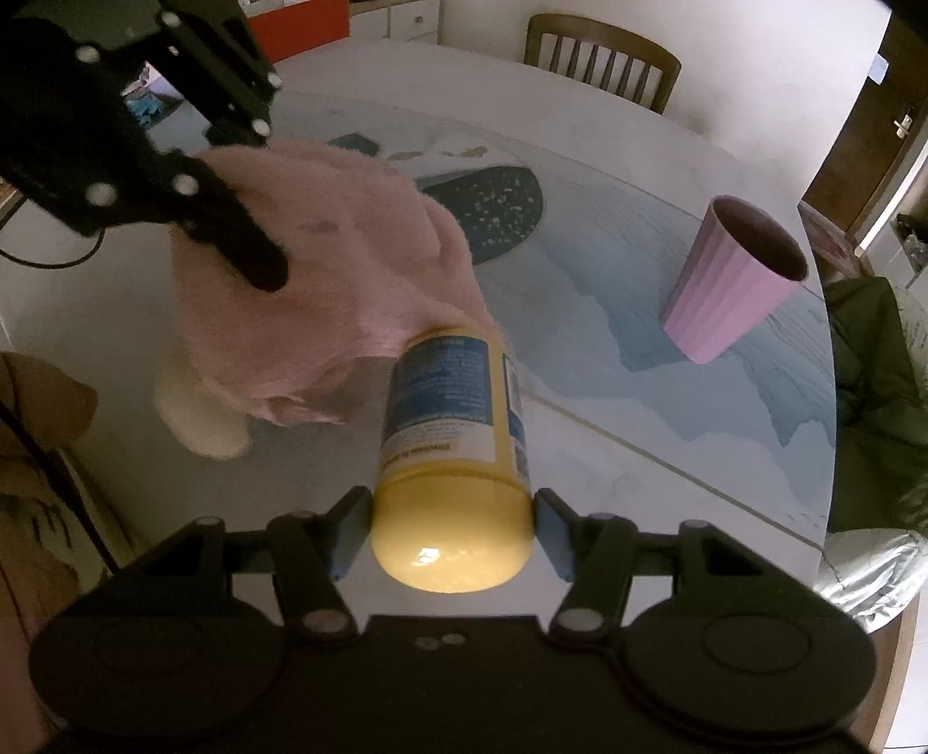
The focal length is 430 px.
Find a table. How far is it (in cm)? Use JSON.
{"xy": [609, 441], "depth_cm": 23.8}
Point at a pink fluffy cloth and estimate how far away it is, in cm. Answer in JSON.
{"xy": [325, 273], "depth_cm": 13.8}
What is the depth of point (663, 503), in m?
0.221
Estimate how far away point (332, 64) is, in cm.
52.6
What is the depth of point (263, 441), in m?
0.221
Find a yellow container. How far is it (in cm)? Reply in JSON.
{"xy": [453, 464], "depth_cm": 13.2}
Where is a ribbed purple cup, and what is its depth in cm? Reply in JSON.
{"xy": [734, 285], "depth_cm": 20.4}
